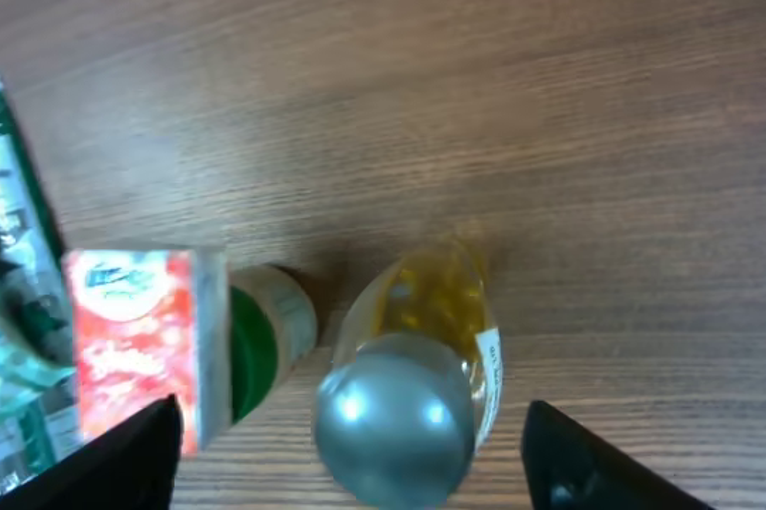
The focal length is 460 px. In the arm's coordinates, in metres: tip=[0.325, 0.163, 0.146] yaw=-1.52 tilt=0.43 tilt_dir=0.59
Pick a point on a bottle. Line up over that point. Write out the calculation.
Bottle: pixel (407, 397)
Spot straight below the gripper: (350, 422)
Error right in the image ~ 0.012 m
Error up in the image ~ 0.009 m
Image right, in the arm's axes = (cos(yaw), sin(yaw)) = (cos(-1.52), sin(-1.52)) = (0.051, -0.999)
Image up, in the arm's axes = (-sin(yaw), cos(yaw)) = (0.999, 0.051)
Move = error right * image right + error up * image up = 0.012 * (0.051, -0.999) + 0.009 * (0.999, 0.051) = (0.010, -0.012) m
Goal = tip + move = (0.325, 0.163) + (0.010, -0.012) = (0.335, 0.151) m
Distance to move = sqrt(0.010**2 + (-0.012)**2) = 0.016 m
Lined up to begin with (within 0.02 m)? 0.016 < 0.02, so yes
